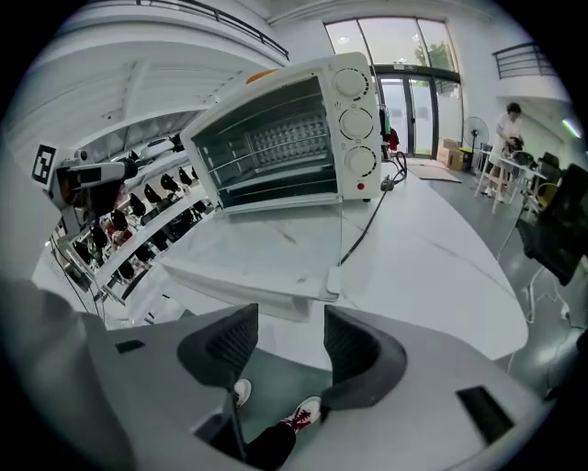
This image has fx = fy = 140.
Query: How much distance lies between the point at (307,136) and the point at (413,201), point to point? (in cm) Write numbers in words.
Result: Thirty-six centimetres
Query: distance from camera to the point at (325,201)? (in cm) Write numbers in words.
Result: Twenty-six centimetres
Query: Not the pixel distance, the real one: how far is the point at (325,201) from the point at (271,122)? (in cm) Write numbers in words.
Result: Thirty-six centimetres
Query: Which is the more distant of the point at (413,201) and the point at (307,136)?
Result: The point at (307,136)
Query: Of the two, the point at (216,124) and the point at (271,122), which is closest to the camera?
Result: The point at (216,124)
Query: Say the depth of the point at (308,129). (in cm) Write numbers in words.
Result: Thirty-seven centimetres
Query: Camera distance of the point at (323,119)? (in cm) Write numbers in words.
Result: Thirty-four centimetres
